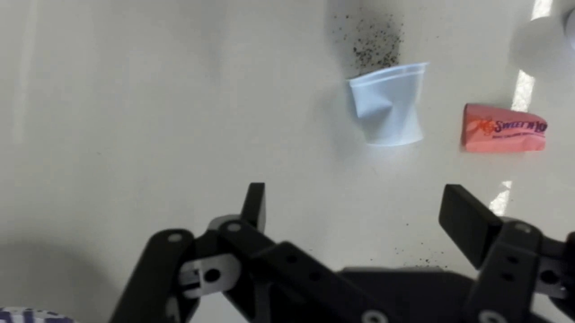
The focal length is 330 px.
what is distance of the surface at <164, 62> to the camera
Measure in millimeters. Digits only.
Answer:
237
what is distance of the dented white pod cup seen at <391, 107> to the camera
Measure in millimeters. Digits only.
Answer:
226
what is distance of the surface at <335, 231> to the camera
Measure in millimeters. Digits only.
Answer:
239
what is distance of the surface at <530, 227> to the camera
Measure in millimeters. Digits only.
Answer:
115
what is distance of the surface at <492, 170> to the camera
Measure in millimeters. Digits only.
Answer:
232
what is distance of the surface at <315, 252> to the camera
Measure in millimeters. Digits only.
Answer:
240
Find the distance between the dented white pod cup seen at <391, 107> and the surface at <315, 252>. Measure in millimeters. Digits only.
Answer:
116
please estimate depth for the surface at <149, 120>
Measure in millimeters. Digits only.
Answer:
239
